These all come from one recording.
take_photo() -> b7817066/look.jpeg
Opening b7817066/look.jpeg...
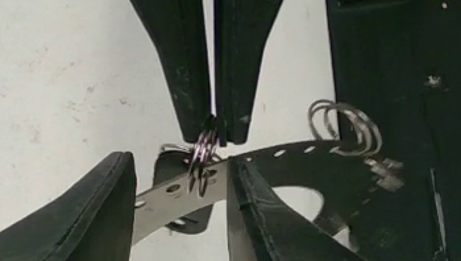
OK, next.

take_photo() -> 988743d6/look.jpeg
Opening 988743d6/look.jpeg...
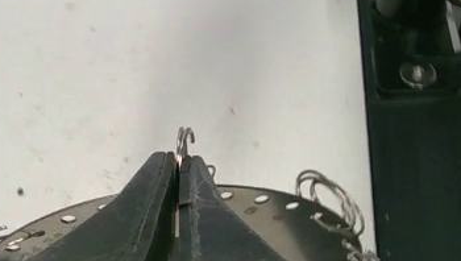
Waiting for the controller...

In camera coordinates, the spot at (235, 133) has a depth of 0.508 metres.
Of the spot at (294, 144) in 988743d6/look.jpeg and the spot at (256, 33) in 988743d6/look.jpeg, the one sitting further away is the spot at (256, 33) in 988743d6/look.jpeg.
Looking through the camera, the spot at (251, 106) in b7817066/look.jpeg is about 0.150 metres away.
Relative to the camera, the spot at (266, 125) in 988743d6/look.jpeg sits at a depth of 0.509 metres.
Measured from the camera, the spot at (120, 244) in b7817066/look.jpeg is 0.123 metres away.
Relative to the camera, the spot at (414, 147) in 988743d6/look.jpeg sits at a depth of 0.474 metres.
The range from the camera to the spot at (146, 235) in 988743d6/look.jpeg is 0.092 metres.
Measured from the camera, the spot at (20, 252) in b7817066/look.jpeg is 0.082 metres away.
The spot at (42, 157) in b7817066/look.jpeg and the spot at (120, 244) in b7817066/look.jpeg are 0.376 metres apart.
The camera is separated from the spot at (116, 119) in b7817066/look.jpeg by 0.479 metres.
